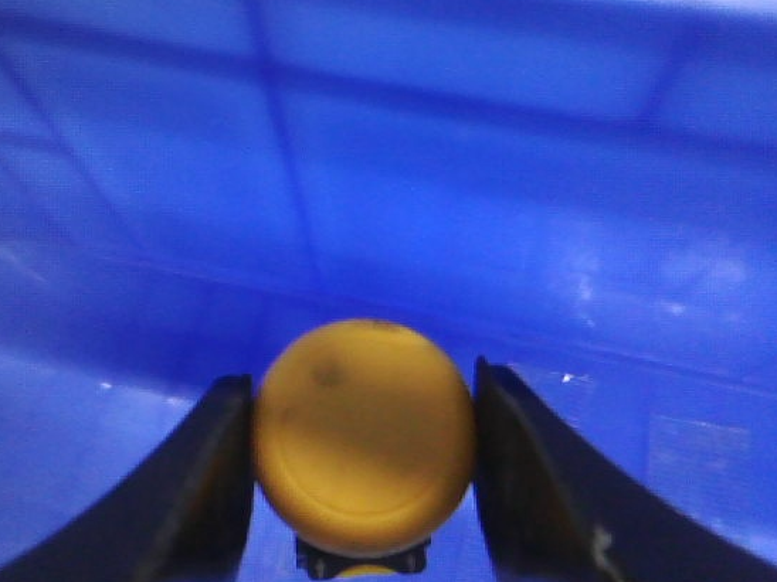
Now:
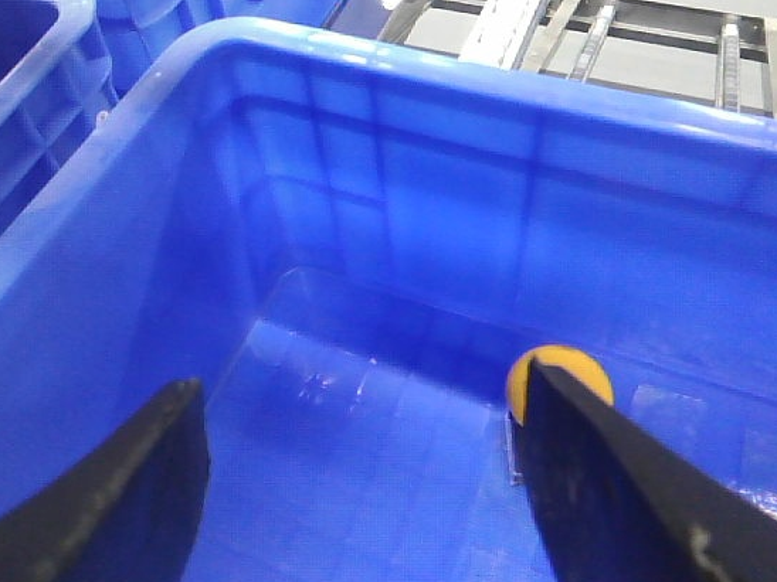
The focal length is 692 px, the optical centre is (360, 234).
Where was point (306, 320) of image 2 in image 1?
[16, 324]
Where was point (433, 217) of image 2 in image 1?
[148, 163]
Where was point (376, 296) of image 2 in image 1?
[123, 272]
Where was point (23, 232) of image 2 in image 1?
out of view
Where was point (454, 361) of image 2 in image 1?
[241, 360]
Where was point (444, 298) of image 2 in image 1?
[219, 268]
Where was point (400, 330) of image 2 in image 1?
[161, 322]
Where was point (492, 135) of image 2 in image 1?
[173, 13]
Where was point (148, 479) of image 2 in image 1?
on the gripper
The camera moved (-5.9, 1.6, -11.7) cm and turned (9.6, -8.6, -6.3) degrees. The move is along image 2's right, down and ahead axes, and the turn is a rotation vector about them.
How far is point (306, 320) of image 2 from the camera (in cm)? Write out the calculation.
Match in image 1: (16, 324)
Lens distortion: small
Without the rotation = (16, 324) rotated by (-9.6, 8.6, 6.3) degrees = (115, 404)
Disparity in x = 115 - 306 = -191 px
Pixels from centre = 115 - 360 = -245 px
Depth = (focal length * move right - pixels from centre * move ahead) / disparity = (692 * (-5.9) - (-245) * (-11.7)) / (-191) = (-4082.8 - 2866.5) / (-191) = -6949.3 / (-191) = 36.4 cm
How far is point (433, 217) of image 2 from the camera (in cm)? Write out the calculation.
Match in image 1: (148, 163)
Lens distortion: small
Without the rotation = (148, 163) rotated by (-9.6, 8.6, 6.3) degrees = (261, 263)
Disparity in x = 261 - 433 = -172 px
Pixels from centre = 261 - 360 = -99 px
Depth = (focal length * move right - pixels from centre * move ahead) / disparity = (692 * (-5.9) - (-99) * (-11.7)) / (-172) = (-4082.8 - 1158.3) / (-172) = -5241.1 / (-172) = 30.5 cm
